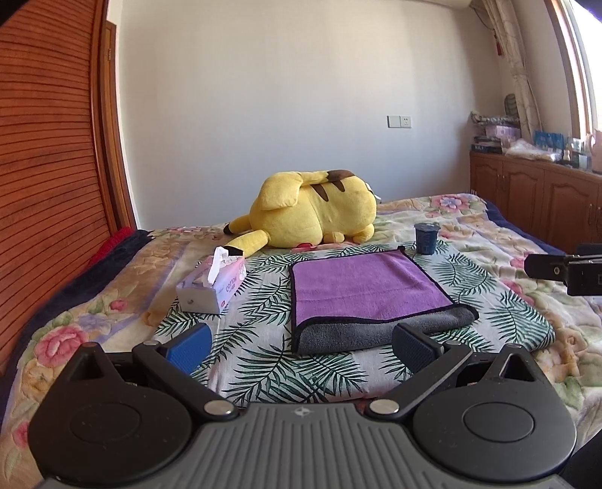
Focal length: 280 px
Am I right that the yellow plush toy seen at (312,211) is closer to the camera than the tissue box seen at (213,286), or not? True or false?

False

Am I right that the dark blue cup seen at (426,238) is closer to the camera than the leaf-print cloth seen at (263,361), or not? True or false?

False

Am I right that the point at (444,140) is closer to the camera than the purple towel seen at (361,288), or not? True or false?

False

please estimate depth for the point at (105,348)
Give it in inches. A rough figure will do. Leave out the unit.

15

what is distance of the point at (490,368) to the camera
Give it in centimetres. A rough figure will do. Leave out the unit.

7

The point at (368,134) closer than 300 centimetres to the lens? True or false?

True

